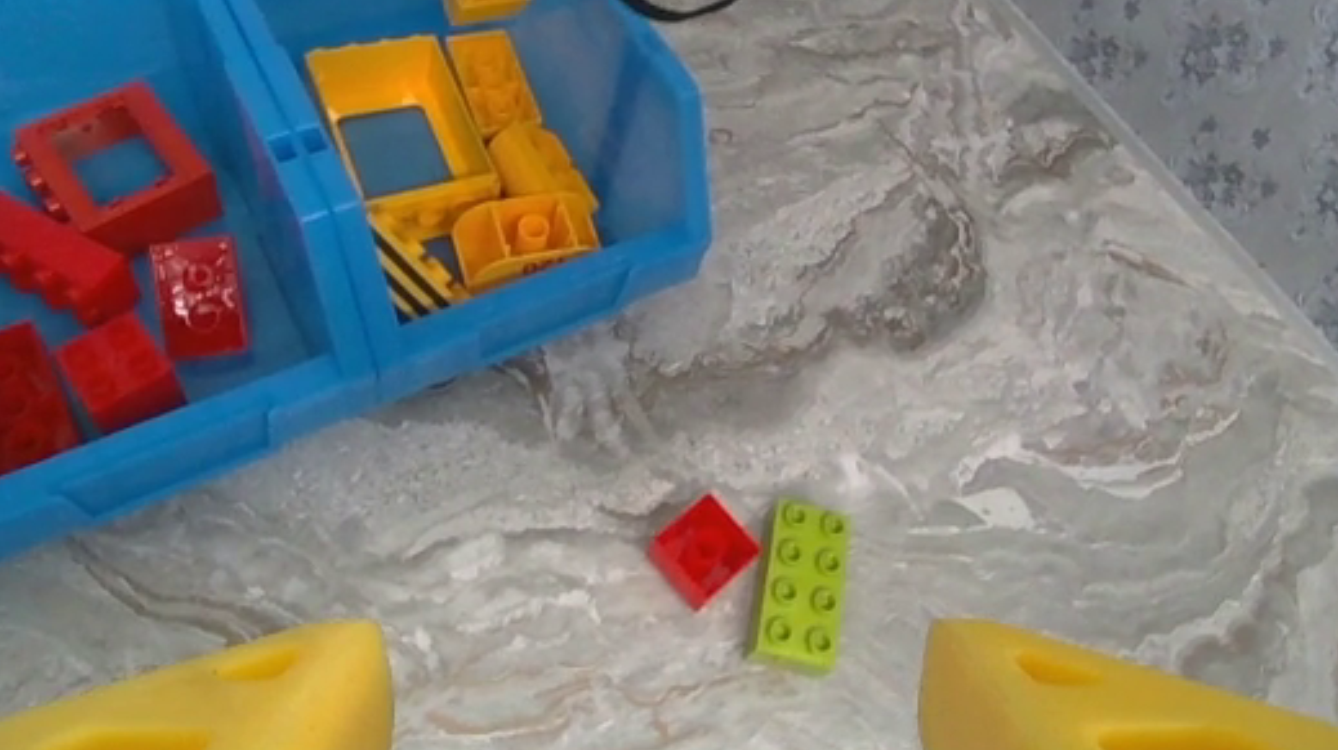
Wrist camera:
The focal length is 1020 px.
* **camera depth of the green brick at (803, 583):** 0.400 m
* **the red brick at (705, 550) depth estimate:** 0.402 m
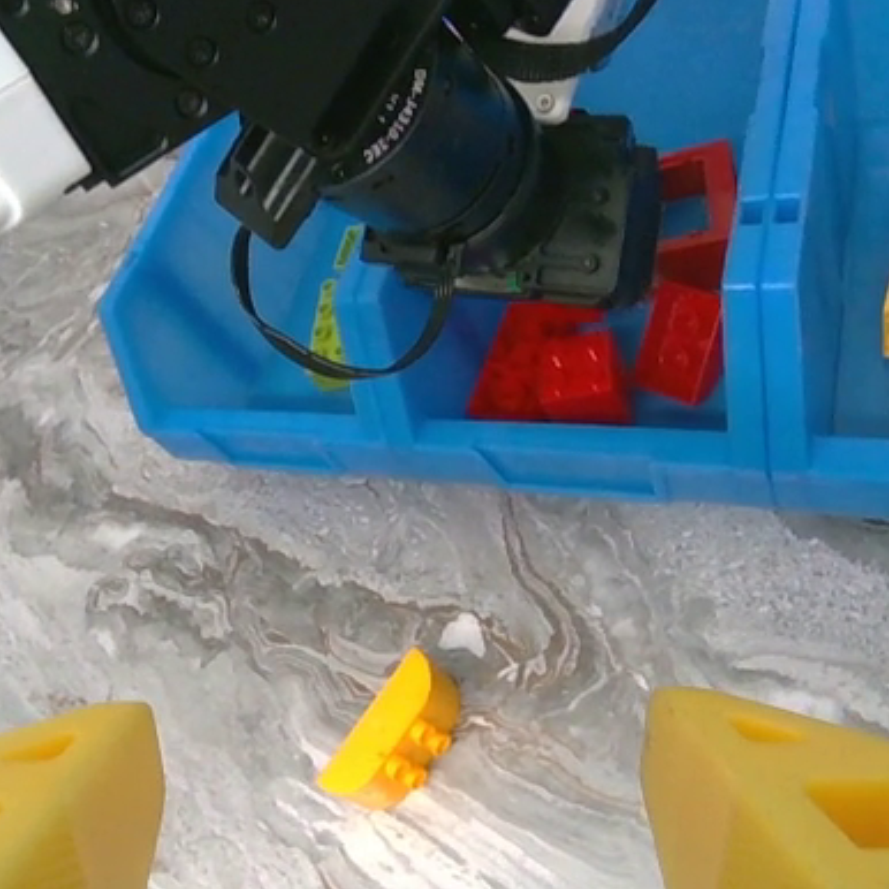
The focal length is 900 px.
* **camera depth of the orange-yellow brick at (385, 733):** 0.341 m
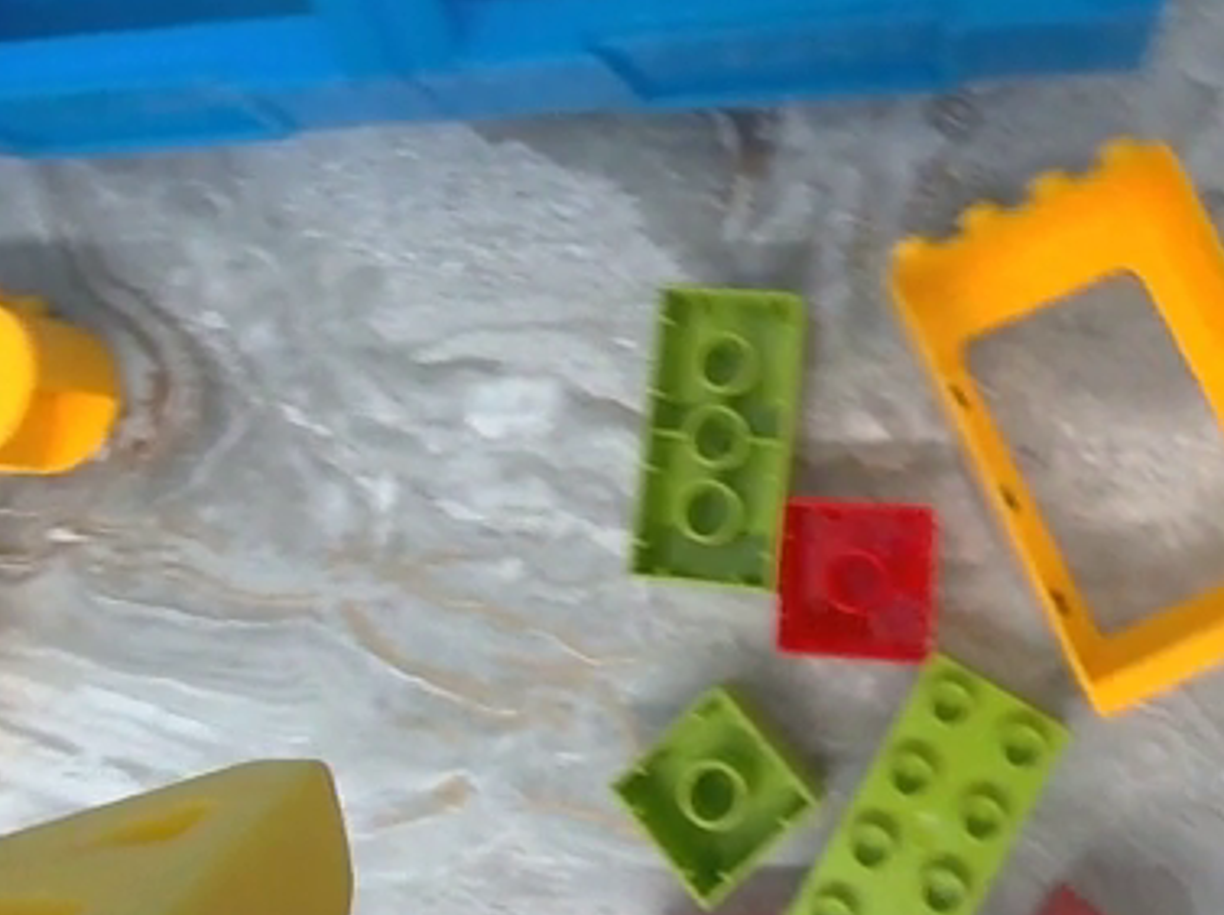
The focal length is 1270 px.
* **camera depth of the bricks at (852, 575):** 0.262 m
